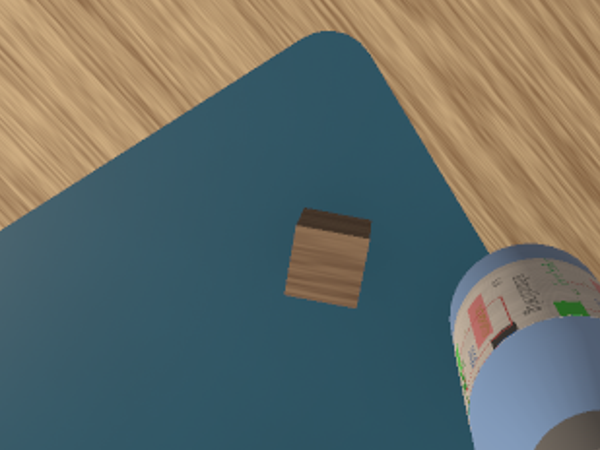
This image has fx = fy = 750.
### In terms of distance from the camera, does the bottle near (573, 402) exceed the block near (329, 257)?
no

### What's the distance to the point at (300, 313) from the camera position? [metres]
0.240 m

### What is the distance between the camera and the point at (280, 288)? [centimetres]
23.9 cm

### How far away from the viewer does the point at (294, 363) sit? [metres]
0.245 m

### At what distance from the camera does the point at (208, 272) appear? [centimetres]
24.0 cm

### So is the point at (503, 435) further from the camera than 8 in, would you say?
no

